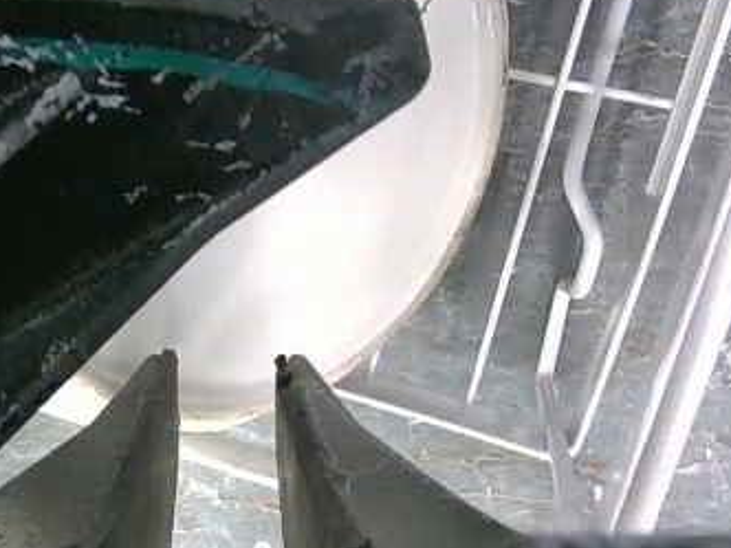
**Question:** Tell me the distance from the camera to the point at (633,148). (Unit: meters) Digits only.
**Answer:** 0.257

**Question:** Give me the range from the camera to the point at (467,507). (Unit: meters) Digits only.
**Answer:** 0.086

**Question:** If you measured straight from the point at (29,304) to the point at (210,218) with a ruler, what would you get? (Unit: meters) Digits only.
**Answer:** 0.019

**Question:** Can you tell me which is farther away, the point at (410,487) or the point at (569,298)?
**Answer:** point at (569,298)

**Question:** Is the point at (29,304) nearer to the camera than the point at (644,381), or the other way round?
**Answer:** point at (29,304)

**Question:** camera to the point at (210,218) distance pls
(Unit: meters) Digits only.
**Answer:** 0.083

